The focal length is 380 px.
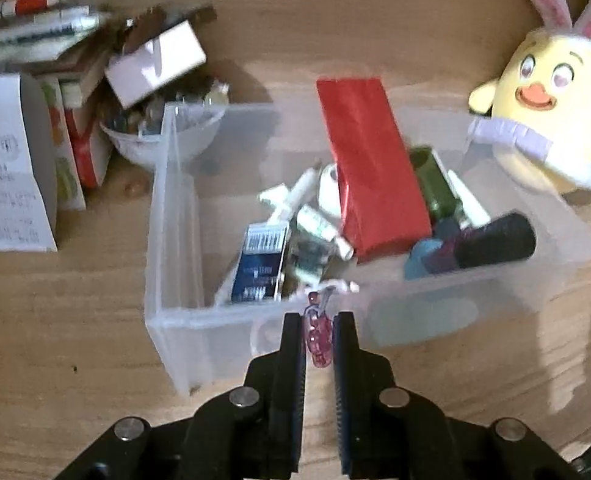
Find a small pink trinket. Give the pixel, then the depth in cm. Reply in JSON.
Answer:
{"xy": [319, 343], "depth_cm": 12.8}

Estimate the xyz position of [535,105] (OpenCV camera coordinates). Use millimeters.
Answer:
(225, -128, 287)

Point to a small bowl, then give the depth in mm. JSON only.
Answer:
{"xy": [163, 135], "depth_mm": 201}

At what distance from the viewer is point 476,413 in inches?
7.17

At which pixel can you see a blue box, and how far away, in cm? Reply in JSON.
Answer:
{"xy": [257, 272], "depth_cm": 20.1}

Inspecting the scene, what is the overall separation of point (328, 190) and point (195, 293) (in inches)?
4.64

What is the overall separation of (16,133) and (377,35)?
32.0 cm

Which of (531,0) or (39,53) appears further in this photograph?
(531,0)

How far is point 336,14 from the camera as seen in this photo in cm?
30.2

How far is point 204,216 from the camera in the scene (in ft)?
0.88

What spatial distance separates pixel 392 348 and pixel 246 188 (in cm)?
16.1

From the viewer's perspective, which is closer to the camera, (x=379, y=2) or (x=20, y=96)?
(x=20, y=96)

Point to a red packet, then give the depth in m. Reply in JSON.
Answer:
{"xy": [373, 166], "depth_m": 0.242}

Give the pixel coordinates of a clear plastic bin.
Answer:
(175, 227)

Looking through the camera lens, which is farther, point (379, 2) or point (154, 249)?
point (379, 2)

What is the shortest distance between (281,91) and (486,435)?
13.60 inches

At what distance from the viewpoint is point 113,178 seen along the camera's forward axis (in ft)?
0.94

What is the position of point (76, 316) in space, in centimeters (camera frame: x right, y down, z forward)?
(-13.6, 4.8, 20.0)

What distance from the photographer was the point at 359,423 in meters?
0.08

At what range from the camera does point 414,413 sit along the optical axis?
7.4 centimetres

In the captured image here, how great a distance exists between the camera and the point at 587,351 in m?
0.21

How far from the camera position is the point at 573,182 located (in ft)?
0.88
